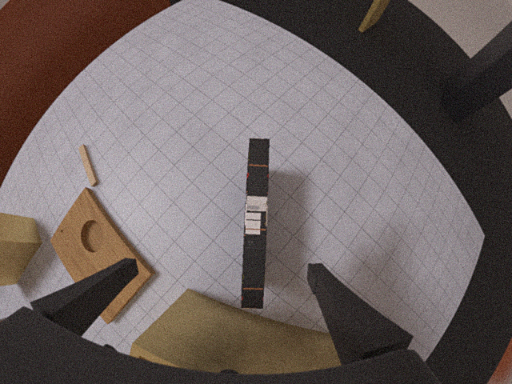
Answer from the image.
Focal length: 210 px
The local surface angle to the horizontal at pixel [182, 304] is 90°.
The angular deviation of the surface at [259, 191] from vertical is 90°.
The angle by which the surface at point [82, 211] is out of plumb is 90°.
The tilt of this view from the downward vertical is 12°.
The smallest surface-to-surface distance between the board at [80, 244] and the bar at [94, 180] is 0.006m.
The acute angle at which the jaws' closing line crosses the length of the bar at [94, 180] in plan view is 54°.
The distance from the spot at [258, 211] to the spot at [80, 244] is 0.256m.
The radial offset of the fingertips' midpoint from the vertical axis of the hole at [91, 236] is 0.190m.
